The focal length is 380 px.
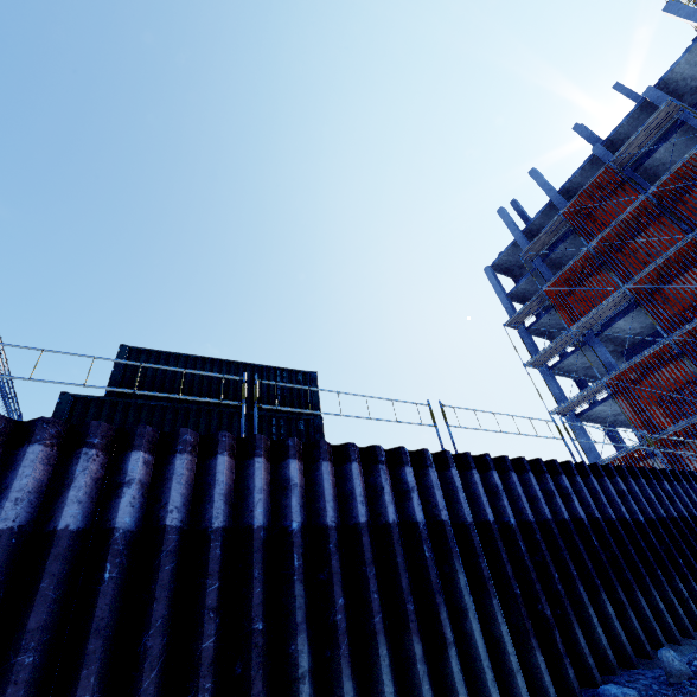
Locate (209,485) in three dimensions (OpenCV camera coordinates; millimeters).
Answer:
(-1767, 1737, 4829)

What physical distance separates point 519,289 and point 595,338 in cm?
864

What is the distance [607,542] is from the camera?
7406mm

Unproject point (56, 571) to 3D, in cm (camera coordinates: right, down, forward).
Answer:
(-281, 215, 368)

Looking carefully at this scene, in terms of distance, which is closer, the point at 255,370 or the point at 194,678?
the point at 194,678

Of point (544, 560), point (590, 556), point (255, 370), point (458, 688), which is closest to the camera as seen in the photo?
point (458, 688)

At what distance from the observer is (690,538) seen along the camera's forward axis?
28.4 ft

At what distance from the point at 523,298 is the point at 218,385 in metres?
30.0

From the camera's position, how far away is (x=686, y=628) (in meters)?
6.91

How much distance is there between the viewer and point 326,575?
4.78 meters

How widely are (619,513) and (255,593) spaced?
795cm

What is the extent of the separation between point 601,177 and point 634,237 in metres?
4.55

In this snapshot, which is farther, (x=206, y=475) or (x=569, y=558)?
(x=569, y=558)

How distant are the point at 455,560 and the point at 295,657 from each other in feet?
8.77

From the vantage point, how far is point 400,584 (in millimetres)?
5084

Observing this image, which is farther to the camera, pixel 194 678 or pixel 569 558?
pixel 569 558

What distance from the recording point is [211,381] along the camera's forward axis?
11.6 m

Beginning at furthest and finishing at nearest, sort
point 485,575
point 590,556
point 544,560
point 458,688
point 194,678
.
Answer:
point 590,556 → point 544,560 → point 485,575 → point 458,688 → point 194,678

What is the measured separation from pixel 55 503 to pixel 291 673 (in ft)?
10.2

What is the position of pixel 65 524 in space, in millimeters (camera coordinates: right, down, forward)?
(-2908, 1811, 3926)

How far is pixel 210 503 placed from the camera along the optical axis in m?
4.68

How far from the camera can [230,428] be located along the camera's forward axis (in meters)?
9.41

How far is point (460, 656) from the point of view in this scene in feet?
16.4
